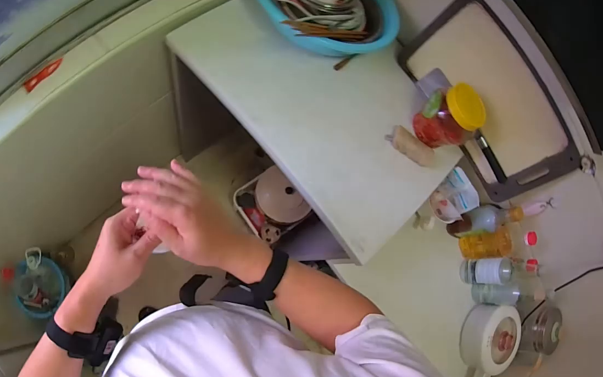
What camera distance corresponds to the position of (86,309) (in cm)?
30.5

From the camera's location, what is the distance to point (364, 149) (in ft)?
2.155

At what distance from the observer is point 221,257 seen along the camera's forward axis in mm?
376

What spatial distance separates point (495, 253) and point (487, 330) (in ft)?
0.627

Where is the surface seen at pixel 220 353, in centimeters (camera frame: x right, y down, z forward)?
(-7.9, 17.3, 31.7)

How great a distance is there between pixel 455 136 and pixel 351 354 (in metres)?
0.481

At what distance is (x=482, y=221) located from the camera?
0.727 metres

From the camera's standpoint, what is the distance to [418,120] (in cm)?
69.1

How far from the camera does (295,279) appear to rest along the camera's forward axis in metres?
0.400

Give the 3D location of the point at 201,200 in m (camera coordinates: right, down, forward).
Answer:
(-0.115, 0.014, 0.378)

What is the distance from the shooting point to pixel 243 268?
1.288 feet

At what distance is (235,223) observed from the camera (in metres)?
1.328

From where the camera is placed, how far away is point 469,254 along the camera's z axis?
831 mm

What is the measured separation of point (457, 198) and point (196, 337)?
665 millimetres

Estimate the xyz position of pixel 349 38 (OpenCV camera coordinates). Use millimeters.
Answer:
(113, -305, 639)

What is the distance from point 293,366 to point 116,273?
21.8cm
